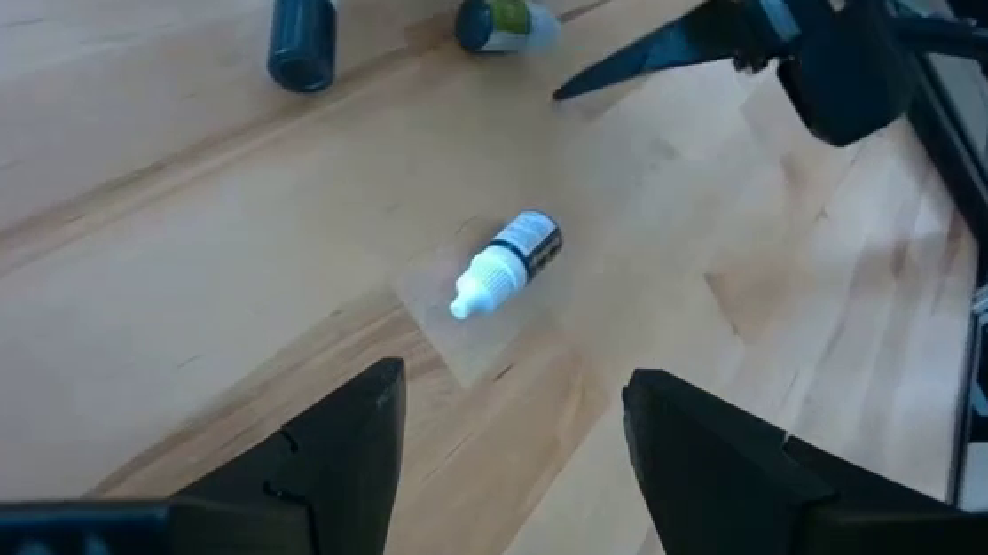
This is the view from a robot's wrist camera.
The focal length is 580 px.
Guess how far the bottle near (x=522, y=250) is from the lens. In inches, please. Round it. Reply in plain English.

The bottle near (x=522, y=250) appears at a camera distance of 7in.

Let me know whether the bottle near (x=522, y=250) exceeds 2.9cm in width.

no

